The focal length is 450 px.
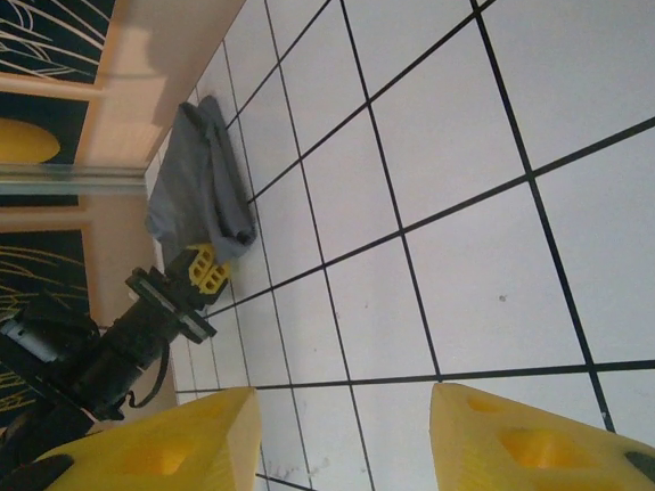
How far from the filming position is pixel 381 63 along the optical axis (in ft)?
1.03

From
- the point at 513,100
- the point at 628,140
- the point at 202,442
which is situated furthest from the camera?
the point at 513,100

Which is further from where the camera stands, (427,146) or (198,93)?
(198,93)

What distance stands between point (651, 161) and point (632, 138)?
13 millimetres

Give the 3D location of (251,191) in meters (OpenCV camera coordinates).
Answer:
(-0.083, -0.058, 0.492)

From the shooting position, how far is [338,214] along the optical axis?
0.37m

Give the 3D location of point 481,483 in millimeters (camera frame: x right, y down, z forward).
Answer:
(21, 33, 62)

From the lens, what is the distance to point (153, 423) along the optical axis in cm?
7.4

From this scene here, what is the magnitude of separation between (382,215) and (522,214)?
0.358 ft

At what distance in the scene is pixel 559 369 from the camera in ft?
0.74

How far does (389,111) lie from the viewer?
313 millimetres

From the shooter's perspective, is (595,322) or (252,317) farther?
(252,317)

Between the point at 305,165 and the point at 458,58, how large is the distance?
0.17 meters

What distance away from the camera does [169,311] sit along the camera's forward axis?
452mm

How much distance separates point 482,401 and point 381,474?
306 millimetres

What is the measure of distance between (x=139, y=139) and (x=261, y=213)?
1.310 ft

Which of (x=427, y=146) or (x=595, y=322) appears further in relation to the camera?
(x=427, y=146)

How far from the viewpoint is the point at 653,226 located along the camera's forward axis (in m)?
0.19

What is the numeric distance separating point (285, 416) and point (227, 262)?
179 mm

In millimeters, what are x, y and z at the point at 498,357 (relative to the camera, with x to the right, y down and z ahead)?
(98, 64, 255)

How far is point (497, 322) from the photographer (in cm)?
25.4

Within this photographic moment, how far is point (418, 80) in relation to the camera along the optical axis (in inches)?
11.36

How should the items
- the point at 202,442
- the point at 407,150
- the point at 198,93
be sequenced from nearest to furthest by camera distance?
1. the point at 202,442
2. the point at 407,150
3. the point at 198,93
